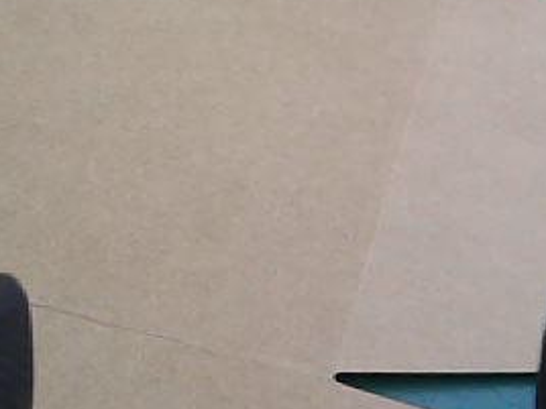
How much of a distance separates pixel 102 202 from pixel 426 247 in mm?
105

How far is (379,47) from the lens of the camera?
1.194 ft

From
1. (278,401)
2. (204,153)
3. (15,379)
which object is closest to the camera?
(15,379)

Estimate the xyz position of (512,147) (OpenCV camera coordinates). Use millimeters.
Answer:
(79, -19, 333)

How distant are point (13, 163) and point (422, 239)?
0.457ft

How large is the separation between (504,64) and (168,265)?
14.0 cm

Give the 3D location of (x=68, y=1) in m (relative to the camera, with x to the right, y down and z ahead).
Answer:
(-0.080, -0.080, 0.389)

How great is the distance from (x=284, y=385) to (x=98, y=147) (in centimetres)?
10.8

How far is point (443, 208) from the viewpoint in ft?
1.053

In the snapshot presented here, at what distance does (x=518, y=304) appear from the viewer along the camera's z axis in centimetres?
30.0

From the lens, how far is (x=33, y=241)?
324 mm

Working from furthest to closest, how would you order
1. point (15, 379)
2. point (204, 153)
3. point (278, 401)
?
point (204, 153) > point (278, 401) > point (15, 379)

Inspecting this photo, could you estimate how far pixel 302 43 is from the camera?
367mm

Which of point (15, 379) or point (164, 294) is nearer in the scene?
point (15, 379)

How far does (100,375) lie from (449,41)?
17.0cm

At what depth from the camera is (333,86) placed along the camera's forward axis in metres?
0.354

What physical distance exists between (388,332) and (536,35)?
0.437ft

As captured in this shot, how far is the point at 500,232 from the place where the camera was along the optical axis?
1.030 ft

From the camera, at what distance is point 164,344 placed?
300 mm

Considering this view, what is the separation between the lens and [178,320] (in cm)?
30.4

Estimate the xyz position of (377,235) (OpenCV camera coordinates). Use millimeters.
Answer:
(33, 9, 316)

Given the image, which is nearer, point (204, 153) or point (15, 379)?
point (15, 379)
